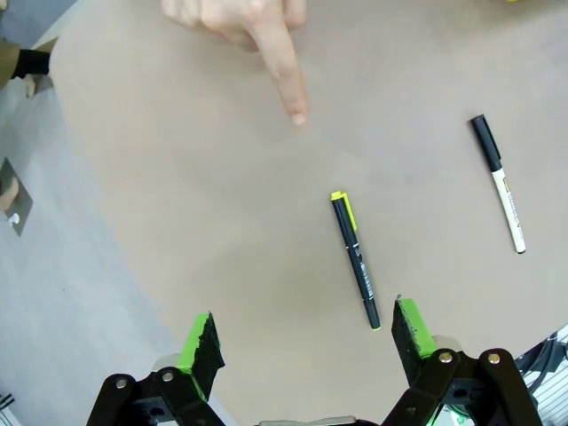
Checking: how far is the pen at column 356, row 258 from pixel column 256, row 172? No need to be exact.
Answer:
approx. 0.11 m
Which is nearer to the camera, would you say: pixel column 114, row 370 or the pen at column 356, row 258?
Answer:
the pen at column 356, row 258
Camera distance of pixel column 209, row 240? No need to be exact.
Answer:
approx. 0.30 m
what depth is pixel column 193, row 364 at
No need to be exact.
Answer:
approx. 0.11 m
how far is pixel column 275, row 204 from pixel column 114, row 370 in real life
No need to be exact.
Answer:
approx. 1.74 m
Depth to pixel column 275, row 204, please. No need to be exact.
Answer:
approx. 0.28 m
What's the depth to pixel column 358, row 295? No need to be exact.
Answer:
approx. 0.29 m
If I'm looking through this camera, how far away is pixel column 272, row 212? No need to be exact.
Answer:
approx. 0.28 m
